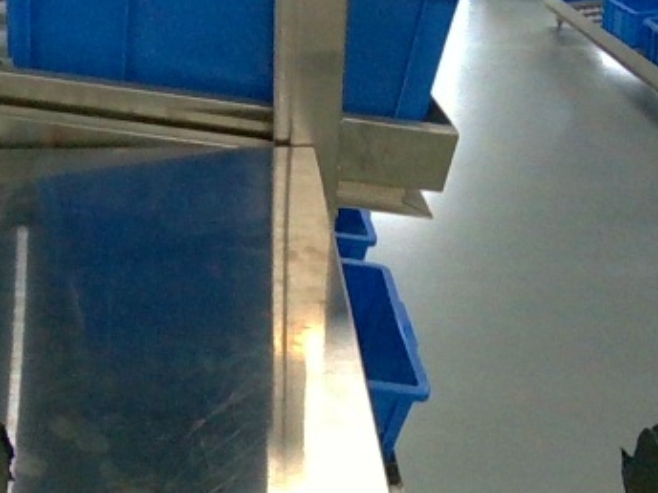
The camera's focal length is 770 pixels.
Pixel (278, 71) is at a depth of 72 centimeters.
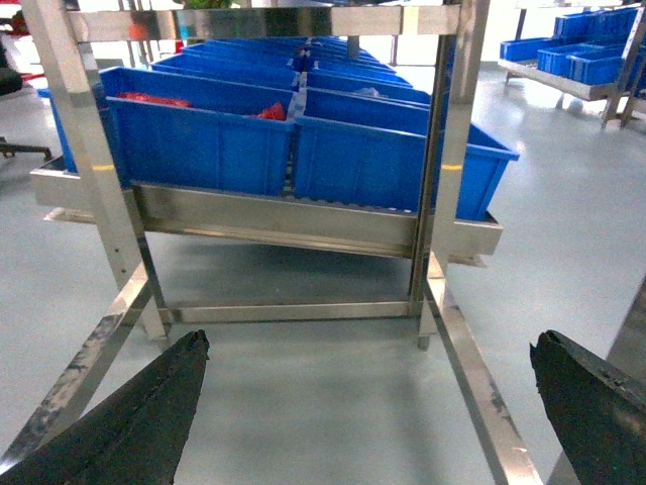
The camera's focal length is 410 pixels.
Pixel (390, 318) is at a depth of 99 centimeters.
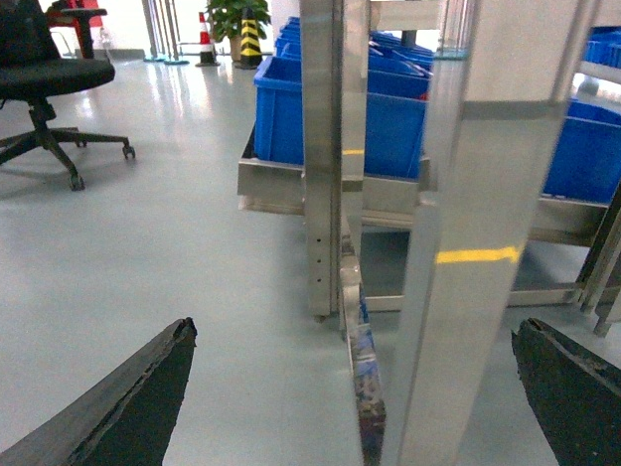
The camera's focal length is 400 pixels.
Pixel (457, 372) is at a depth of 20 centimeters.
